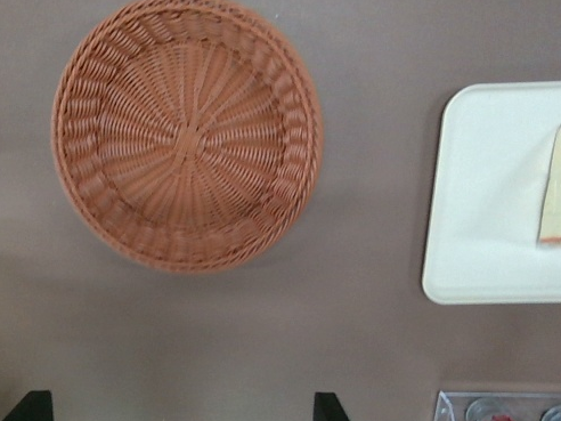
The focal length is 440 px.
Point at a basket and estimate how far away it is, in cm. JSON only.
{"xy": [185, 148], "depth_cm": 51.5}
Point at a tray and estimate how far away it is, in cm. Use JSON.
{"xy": [490, 205], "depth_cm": 53.5}
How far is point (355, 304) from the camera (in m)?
0.587
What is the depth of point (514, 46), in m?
0.477
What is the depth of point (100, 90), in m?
0.493
